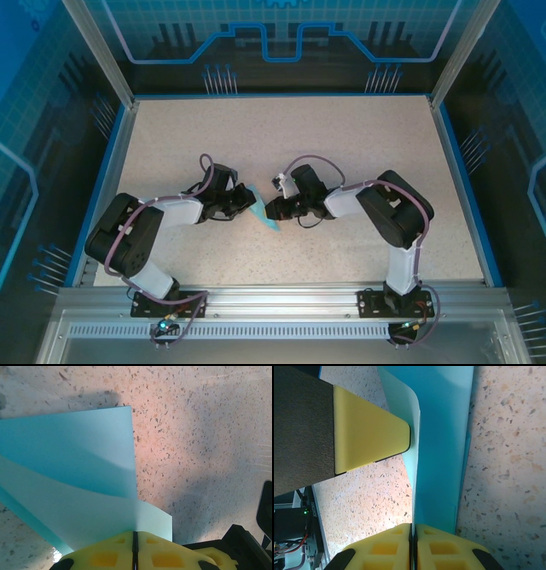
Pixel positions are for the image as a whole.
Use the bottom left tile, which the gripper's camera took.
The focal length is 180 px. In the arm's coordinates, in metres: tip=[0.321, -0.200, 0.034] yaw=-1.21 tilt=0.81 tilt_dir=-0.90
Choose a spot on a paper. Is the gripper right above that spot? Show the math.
Paper: at (72, 478)
Going straight down, the gripper lands at: (110, 524)
Error right in the picture ≈ -0.021 m
Error up in the picture ≈ 0.032 m
Picture right, in the arm's axes = (cos(yaw), sin(yaw)) = (cos(-1.21), sin(-1.21)) = (0.353, -0.936)
Picture up, in the arm's axes = (-sin(yaw), cos(yaw)) = (0.936, 0.353)
Move = error right × picture right + error up × picture up = -0.021 × (0.353, -0.936) + 0.032 × (0.936, 0.353) = (0.023, 0.031) m
New position = tip + move = (0.321, -0.200) + (0.023, 0.031) = (0.344, -0.169) m
Distance to move = √(0.023² + 0.031²) = 0.039 m
Lined up (within 0.02 m)? 0.039 ≥ 0.02, so no
